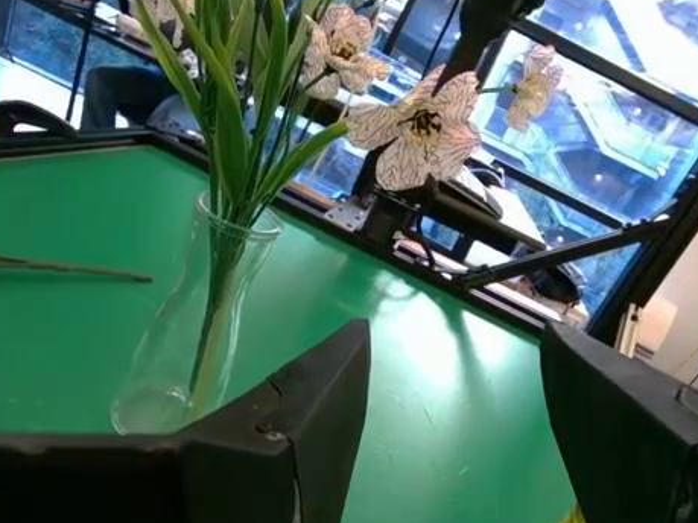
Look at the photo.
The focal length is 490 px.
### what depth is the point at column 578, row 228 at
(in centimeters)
337.6 cm

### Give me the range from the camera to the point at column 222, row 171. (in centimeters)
24.6 cm

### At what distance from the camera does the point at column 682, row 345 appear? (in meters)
2.991 m

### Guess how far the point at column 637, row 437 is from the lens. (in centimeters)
6.2 cm

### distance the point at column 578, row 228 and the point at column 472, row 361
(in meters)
3.200 m

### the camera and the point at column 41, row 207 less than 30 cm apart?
No

